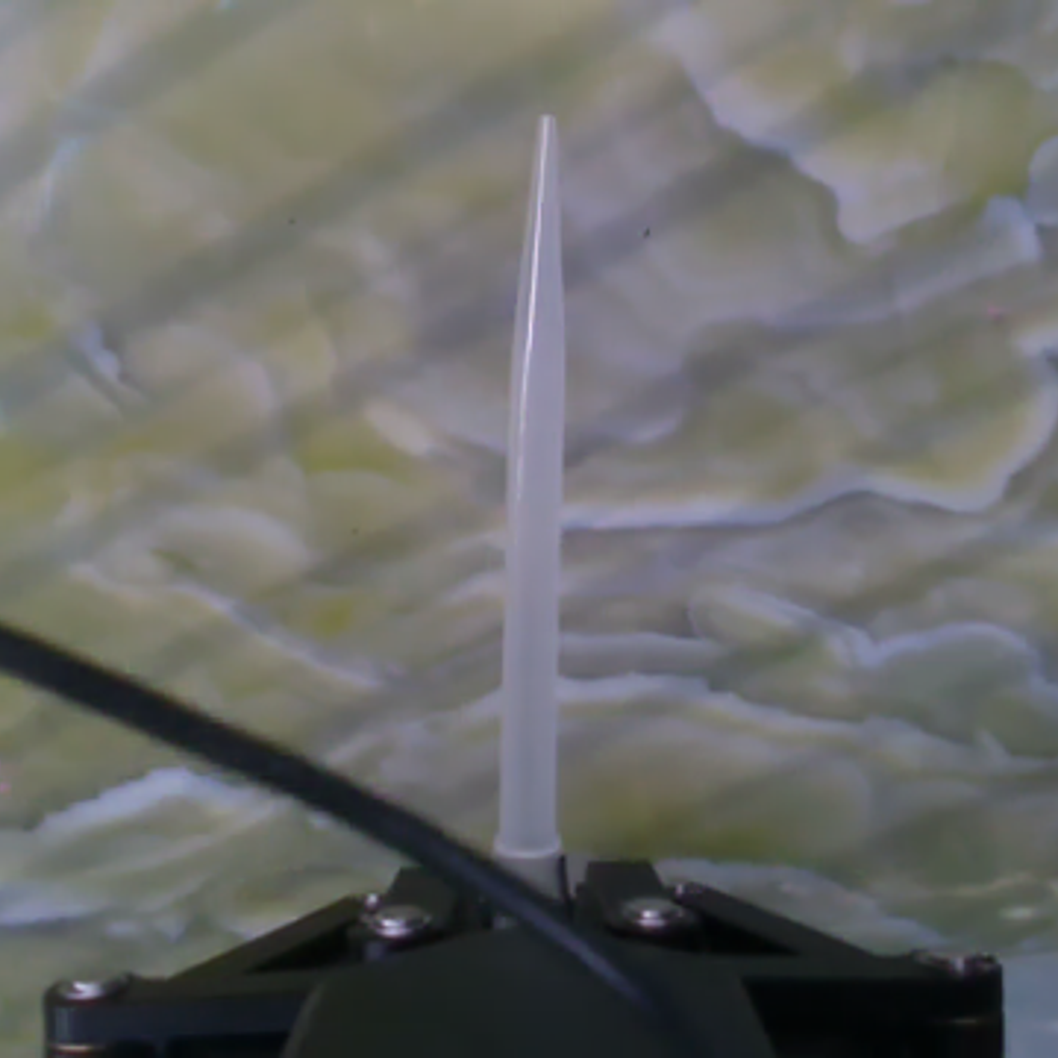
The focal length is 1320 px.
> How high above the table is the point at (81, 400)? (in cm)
0.0 centimetres
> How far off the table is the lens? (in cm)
28.6 centimetres
